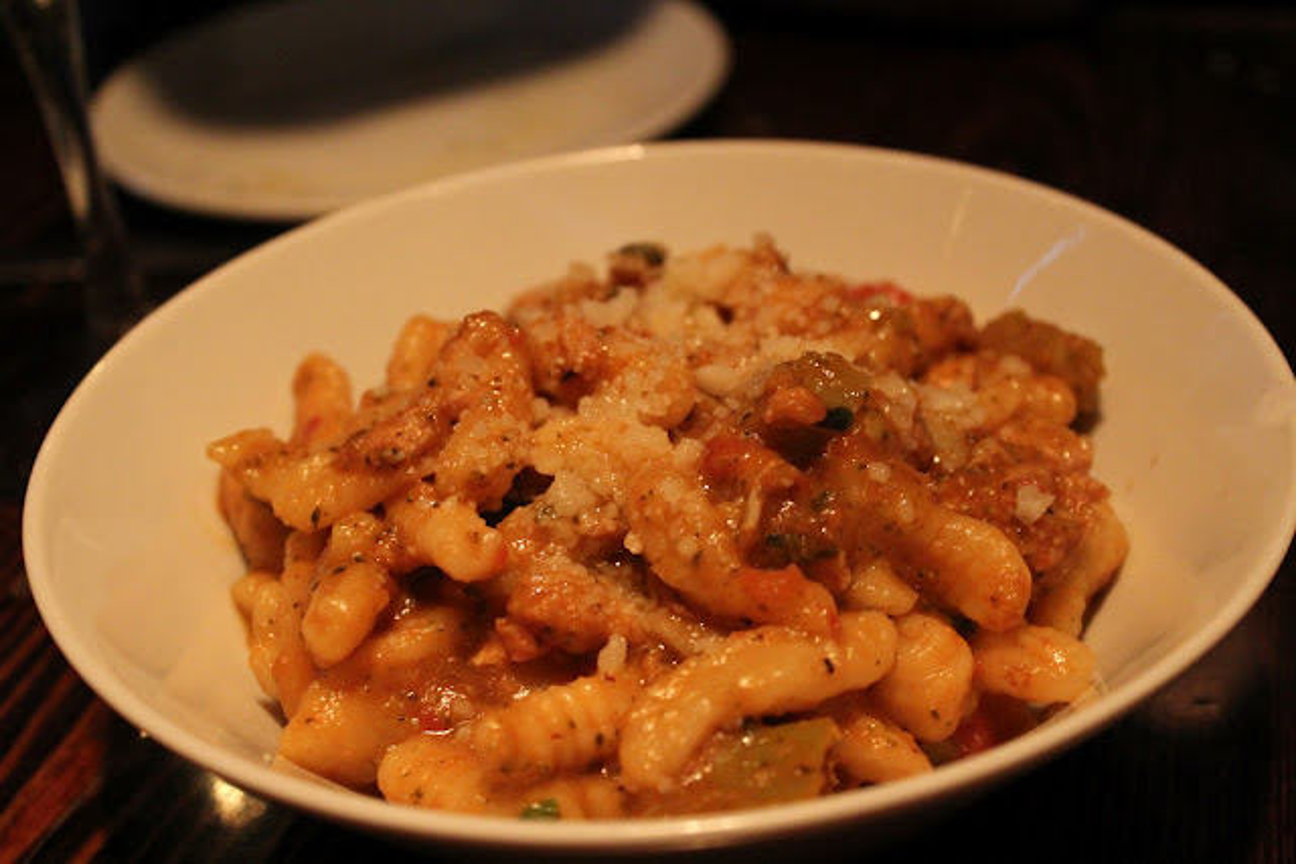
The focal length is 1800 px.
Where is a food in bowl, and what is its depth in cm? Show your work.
Location: (679, 545)
Endpoints: (233, 593), (1100, 496)
Apparent span = sqrt((1100 - 233)^2 + (593 - 496)^2) = 872 px
Actual span ≈ 14.0 cm
Depth = focal length * actual span / apparent span = 1800 * 14.0 / 872 = 28.9 cm
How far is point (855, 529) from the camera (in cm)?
28.4
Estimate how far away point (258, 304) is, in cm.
36.1
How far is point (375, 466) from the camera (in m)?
0.30
